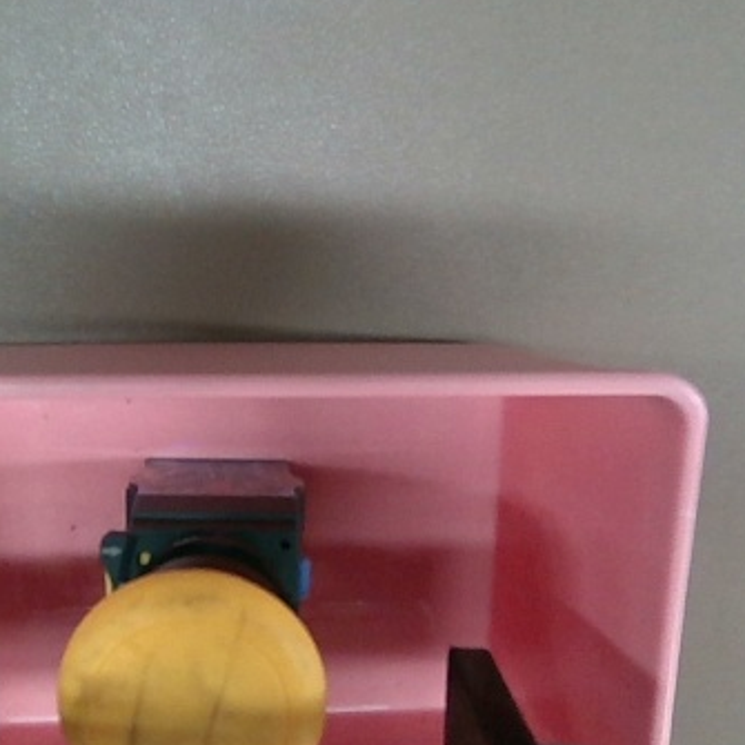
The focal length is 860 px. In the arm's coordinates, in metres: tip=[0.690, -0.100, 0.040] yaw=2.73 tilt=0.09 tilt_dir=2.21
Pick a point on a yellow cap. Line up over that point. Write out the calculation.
Yellow cap: pixel (192, 692)
Where the gripper would land: (227, 676)
Offset right in the picture ≈ -0.006 m
Offset up in the picture ≈ 0.020 m
Picture right, in the arm's axes = (cos(yaw), sin(yaw)) = (cos(2.73), sin(2.73)) = (-0.916, 0.400)
Picture up, in the arm's axes = (-sin(yaw), cos(yaw)) = (-0.400, -0.916)
Move = offset right × picture right + offset up × picture up = -0.006 × (-0.916, 0.400) + 0.020 × (-0.400, -0.916) = (-0.003, -0.021) m
Goal = tip + move = (0.690, -0.100) + (-0.003, -0.021) = (0.687, -0.121) m
Distance to move = √((-0.003)² + (-0.021)²) = 0.021 m
Lined up before moving (within 0.02 m)? 0.021 ≥ 0.02, so no
